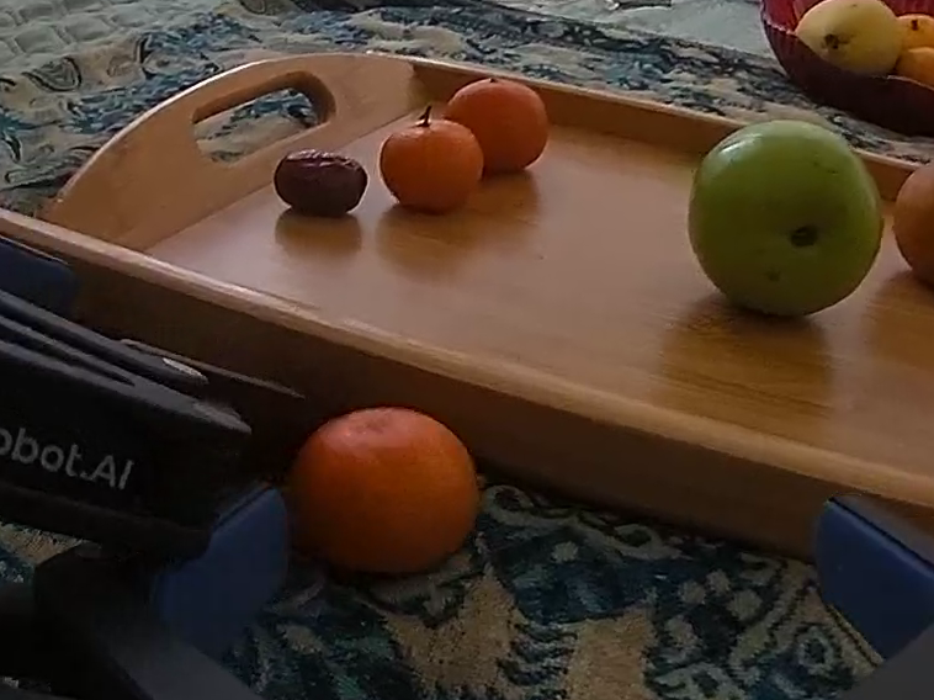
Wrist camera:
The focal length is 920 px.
### In this gripper camera view, is the green apple at pixel [781, 203] too wide to fit between fingers that open to 140 millimetres? Write 1 for yes and 0 for no.
0

### To reach the yellow pear at pixel [856, 31] in this image, which way should the green apple at pixel [781, 203] go vertically?
Up

### Benchmarked against the green apple at pixel [781, 203], is the yellow pear at pixel [856, 31] farther or closer from the viewer's standpoint?
Farther

